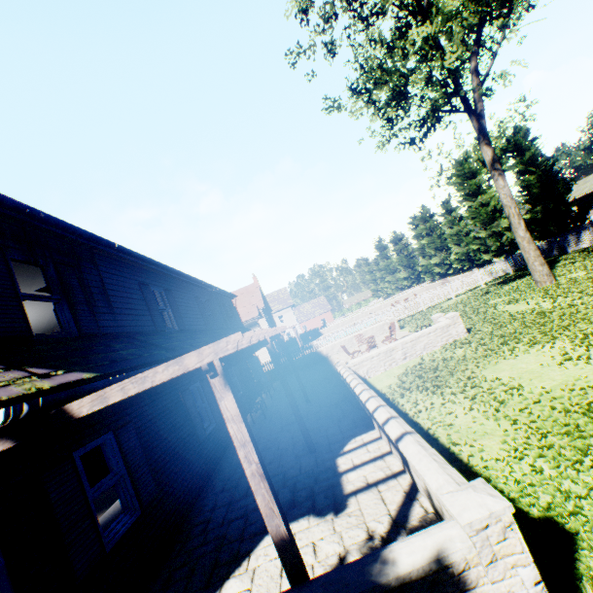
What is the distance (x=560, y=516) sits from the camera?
4.00 metres

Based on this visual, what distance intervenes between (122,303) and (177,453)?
4060mm

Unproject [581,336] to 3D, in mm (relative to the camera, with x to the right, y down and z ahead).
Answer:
(7386, 1052, 8095)

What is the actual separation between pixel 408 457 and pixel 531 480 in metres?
2.06

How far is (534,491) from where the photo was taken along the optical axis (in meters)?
4.49

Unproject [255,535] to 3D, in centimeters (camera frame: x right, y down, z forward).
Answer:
(-71, 411, 532)

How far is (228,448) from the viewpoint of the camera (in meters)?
10.8

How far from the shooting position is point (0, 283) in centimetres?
482

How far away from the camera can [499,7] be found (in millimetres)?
17486

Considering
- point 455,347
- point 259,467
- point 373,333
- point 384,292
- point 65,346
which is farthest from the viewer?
point 384,292

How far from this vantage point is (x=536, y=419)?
19.4ft

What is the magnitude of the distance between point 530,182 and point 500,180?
55.6 feet

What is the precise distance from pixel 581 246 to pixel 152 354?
95.7 feet

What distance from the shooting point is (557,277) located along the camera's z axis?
54.8 ft

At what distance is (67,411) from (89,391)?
0.65 meters

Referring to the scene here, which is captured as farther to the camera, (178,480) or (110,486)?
(178,480)

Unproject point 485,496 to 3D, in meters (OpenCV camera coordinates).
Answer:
(1.65, 1.75, 2.72)

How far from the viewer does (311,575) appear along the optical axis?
13.0 feet

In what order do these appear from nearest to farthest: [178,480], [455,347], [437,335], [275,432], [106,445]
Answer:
[106,445] < [178,480] < [275,432] < [455,347] < [437,335]

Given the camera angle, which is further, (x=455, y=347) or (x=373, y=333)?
(x=373, y=333)

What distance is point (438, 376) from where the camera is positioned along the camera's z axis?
944 cm

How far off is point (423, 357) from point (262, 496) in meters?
10.7

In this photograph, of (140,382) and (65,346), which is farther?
(65,346)
